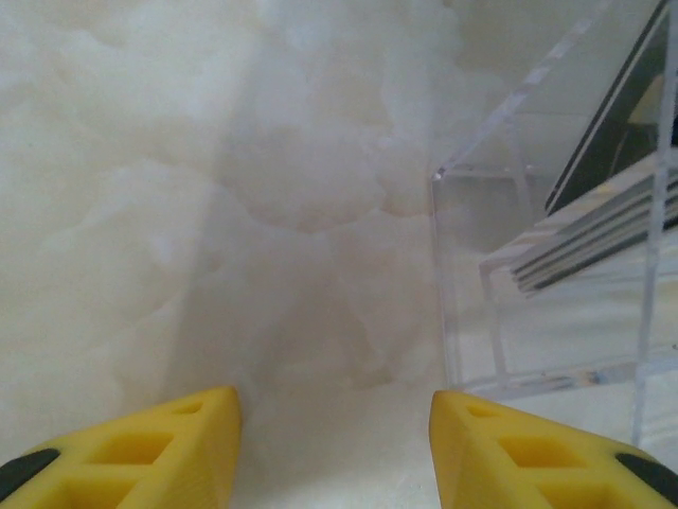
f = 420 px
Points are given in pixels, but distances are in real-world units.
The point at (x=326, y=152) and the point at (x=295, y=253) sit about 27mm from each other.
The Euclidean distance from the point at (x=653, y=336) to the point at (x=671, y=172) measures 104mm.
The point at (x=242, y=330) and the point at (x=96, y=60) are 67mm apart.
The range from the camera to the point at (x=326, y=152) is 105mm.
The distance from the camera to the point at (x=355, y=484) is 104mm.
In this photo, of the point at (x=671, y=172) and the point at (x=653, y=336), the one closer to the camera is the point at (x=671, y=172).
